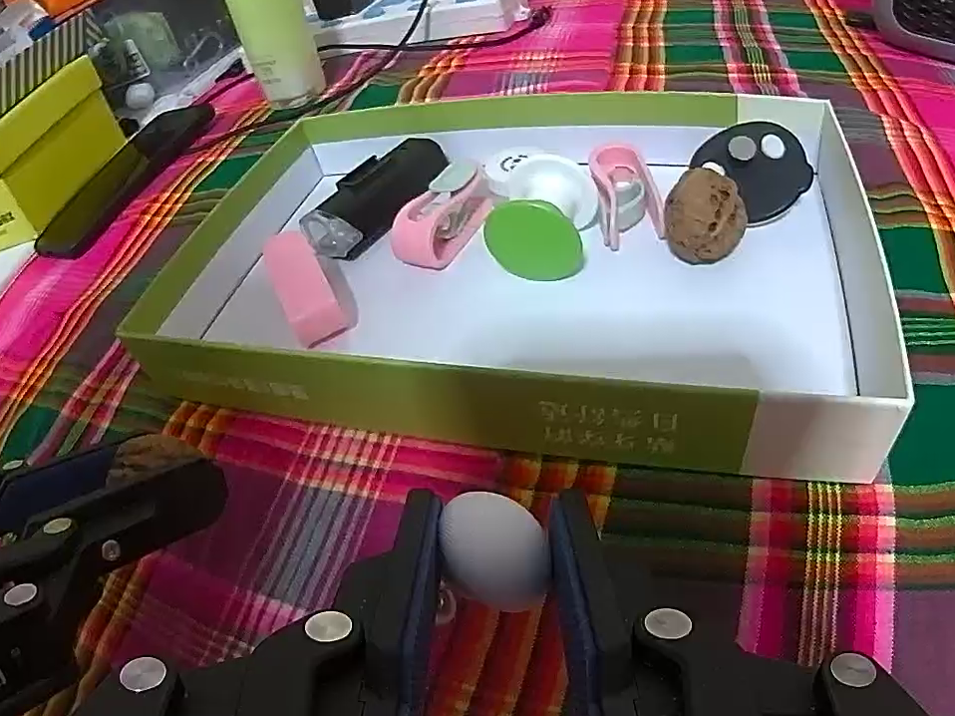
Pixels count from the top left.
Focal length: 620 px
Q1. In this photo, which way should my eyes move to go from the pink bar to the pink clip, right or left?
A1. right

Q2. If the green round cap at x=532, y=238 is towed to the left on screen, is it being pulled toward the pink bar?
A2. yes

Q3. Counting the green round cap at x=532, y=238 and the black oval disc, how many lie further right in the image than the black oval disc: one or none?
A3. none

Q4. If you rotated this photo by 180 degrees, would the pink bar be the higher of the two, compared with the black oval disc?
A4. yes

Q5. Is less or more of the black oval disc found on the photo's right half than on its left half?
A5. more

